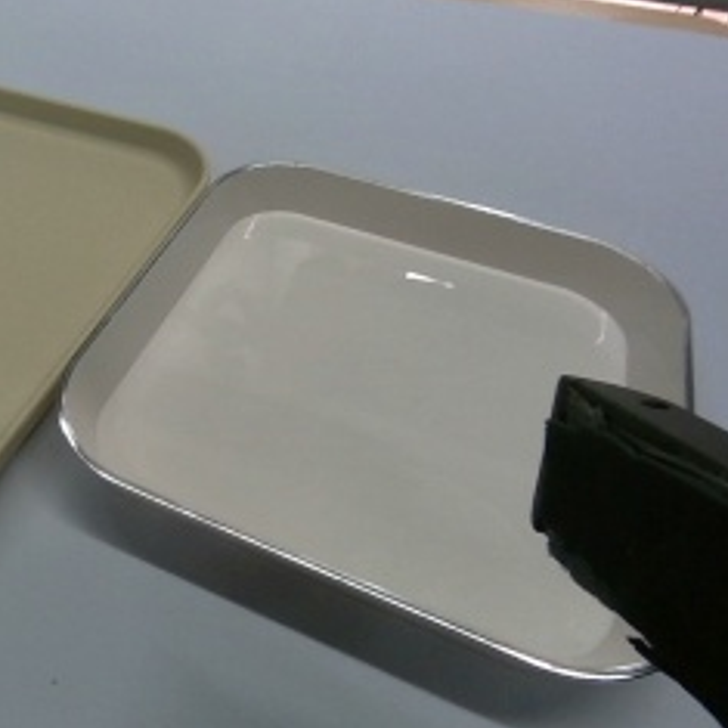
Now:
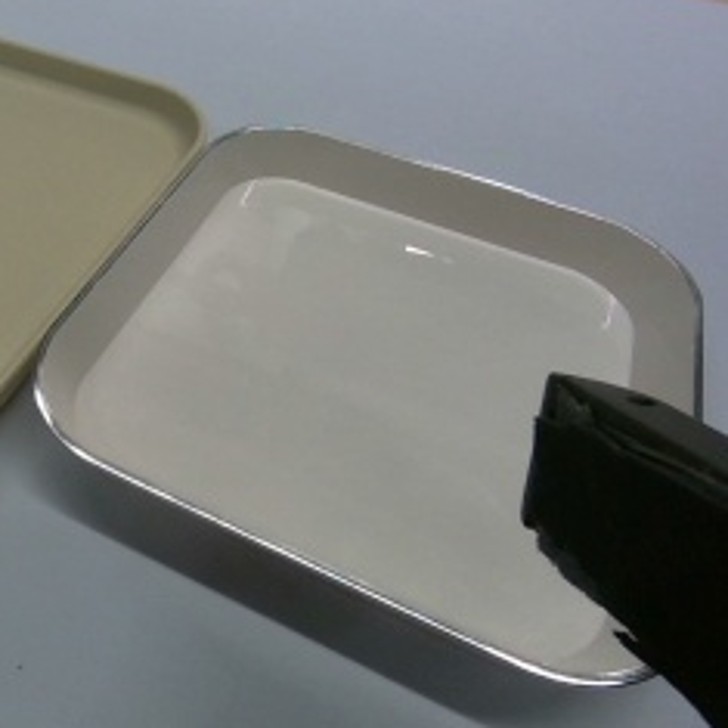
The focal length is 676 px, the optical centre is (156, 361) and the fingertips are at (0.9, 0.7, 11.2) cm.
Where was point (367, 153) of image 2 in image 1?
[366, 186]
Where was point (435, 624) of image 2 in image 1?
[450, 626]
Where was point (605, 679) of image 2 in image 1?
[613, 674]
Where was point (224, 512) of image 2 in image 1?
[246, 528]
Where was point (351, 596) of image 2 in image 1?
[368, 603]
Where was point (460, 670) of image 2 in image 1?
[473, 670]
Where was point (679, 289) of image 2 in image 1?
[668, 304]
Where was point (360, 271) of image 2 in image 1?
[363, 297]
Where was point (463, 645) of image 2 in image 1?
[476, 646]
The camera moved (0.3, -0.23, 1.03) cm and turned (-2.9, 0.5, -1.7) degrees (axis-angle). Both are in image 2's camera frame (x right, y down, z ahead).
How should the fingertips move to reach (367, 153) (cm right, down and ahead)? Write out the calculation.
In image 1: (366, 186)
Lens distortion: small
Corrected for the turn = (366, 186) rotated by (2.9, -0.5, 1.7) degrees = (368, 156)
Parallax in y = 156 − 153 = 3 px, too small to triangulate
Estimated depth ≈ 23.3 cm
Right of the camera = (x − centre x) × depth ÷ focal length = (367 − 156) × 23.3 ÷ 676 = 7.3 cm
Down from the camera = (y − centre y) × depth ÷ focal length = (153 − 361) × 23.3 ÷ 676 = -7.2 cm
From the fingertips = (right, down, depth) − fingertips = (7.3, -7.2, 23.3) − (0.9, 0.7, 11.2) = (6.4, -7.9, 12.1) cm
Between the fingers? no
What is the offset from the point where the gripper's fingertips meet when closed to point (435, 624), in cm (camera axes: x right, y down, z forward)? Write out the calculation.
In image 1: (450, 626)
Lens distortion: small
Corrected for the turn = (450, 626) rotated by (2.9, -0.5, 1.7) degrees = (430, 595)
Parallax in y = 595 − 624 = -29 px
Pixels from centre = 595 − 361 = 234 px
Depth = (focal length × move down − pixels from centre × move ahead) ÷ parallax = (676 × (-0.23) − 234 × 1.03) ÷ (-29) = (-155.48 − 241.02) ÷ (-29) = -396.5 ÷ (-29) = 13.7 cm
Right of the camera = (x − centre x) × depth ÷ focal length = (435 − 156) × 13.7 ÷ 676 = 5.7 cm
Down from the camera = (y − centre y) × depth ÷ focal length = (624 − 361) × 13.7 ÷ 676 = 5.3 cm
From the fingertips = (right, down, depth) − fingertips = (5.7, 5.3, 13.7) − (0.9, 0.7, 11.2) = (4.8, 4.6, 2.5) cm
Between the fingers? no
